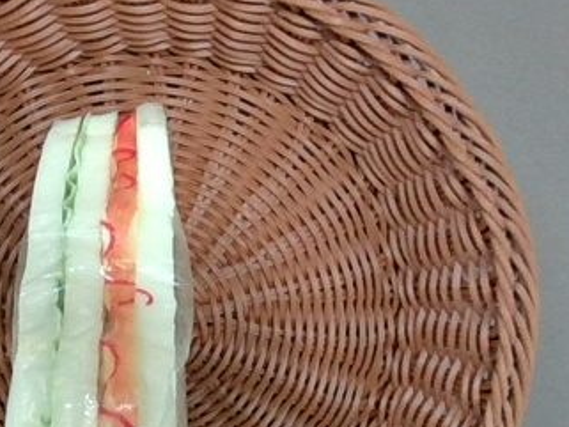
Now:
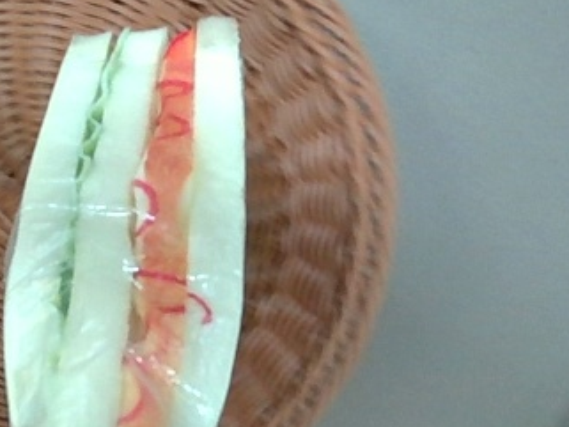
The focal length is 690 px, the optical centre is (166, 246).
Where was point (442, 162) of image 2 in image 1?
[547, 291]
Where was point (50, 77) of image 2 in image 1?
hidden
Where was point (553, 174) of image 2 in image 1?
out of view
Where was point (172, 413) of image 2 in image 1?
moved
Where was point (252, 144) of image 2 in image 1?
[366, 264]
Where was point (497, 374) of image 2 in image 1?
out of view
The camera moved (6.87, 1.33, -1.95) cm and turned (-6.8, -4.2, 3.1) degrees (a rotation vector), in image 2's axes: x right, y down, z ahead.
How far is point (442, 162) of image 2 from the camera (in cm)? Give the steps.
Same point in image 1: (547, 291)
Lens distortion: small
With the camera's turn undone = (547, 291) rotated by (6.8, 4.2, -3.1) degrees = (616, 186)
Disparity in x = 616 − 442 = 174 px
Pixels from centre = 616 − 166 = 450 px
Depth = (focal length × move right − pixels from centre × move ahead) / disparity = (690 × 6.87 − 450 × (-1.95)) / 174 = (4740.3 − (-877.5)) / 174 = 5617.8 / 174 = 32.3 cm
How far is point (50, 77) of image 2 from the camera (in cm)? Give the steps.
Same point in image 1: hidden, so can't triangulate
Depth by eye ≈ 30.4 cm
